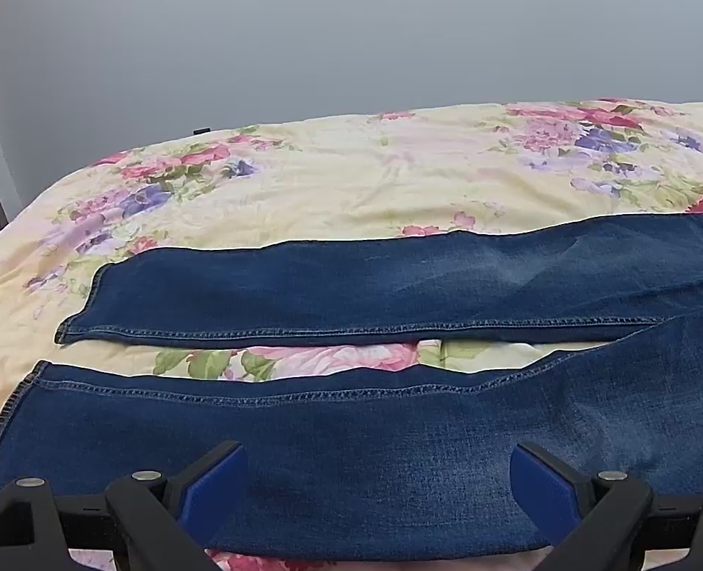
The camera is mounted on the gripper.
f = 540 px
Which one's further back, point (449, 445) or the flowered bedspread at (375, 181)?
The flowered bedspread at (375, 181)
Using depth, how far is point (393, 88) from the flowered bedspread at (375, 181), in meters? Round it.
1.54 meters
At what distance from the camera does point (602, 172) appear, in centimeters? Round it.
72 centimeters
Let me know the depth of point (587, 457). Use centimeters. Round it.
33 centimeters
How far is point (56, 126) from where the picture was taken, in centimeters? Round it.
246 centimeters
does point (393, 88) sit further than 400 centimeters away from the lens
Nope
